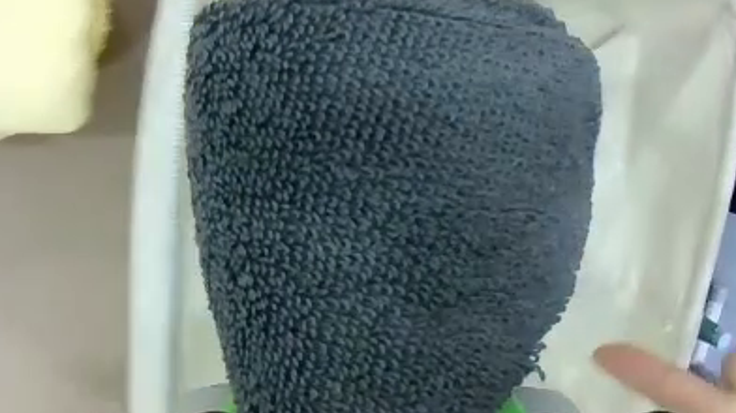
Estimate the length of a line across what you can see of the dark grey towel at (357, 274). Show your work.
Physical span ≈ 6.1 cm
Edge pixels: (203, 274), (575, 274)
Apparent span = 575 - 203 = 372 px
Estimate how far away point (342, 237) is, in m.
0.097
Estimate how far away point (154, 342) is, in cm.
20.5
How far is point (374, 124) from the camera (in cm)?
9.5
